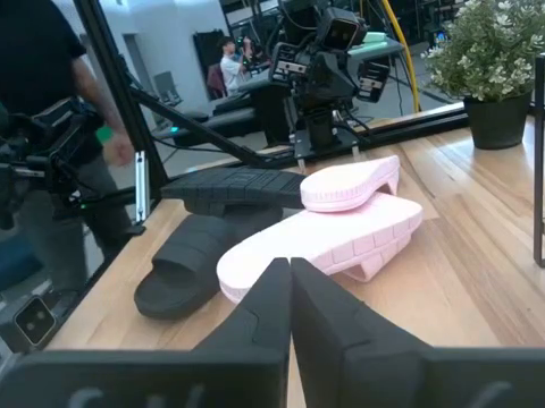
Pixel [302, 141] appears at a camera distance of 31.1 inches.
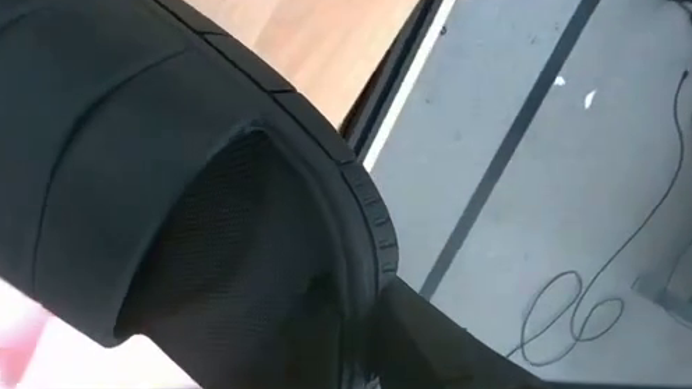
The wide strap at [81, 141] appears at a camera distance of 3.6 inches.
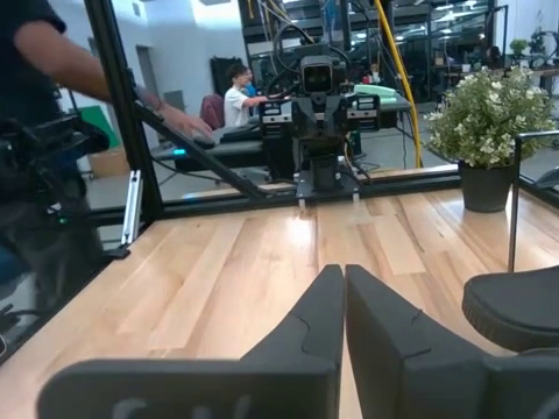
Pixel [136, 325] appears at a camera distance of 17.4 inches.
